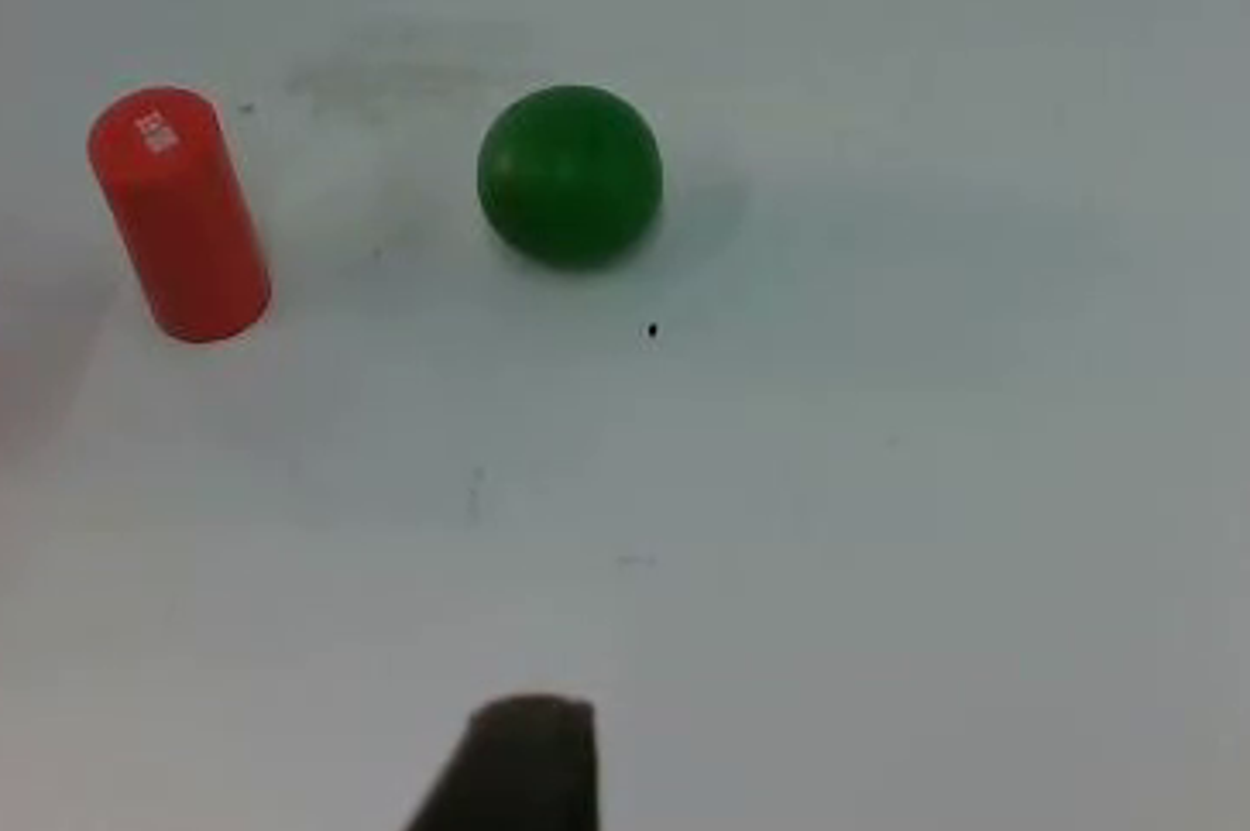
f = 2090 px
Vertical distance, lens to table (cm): 39
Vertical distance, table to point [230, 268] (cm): 2
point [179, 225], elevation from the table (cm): 4
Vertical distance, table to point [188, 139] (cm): 6
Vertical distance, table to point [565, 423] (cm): 0
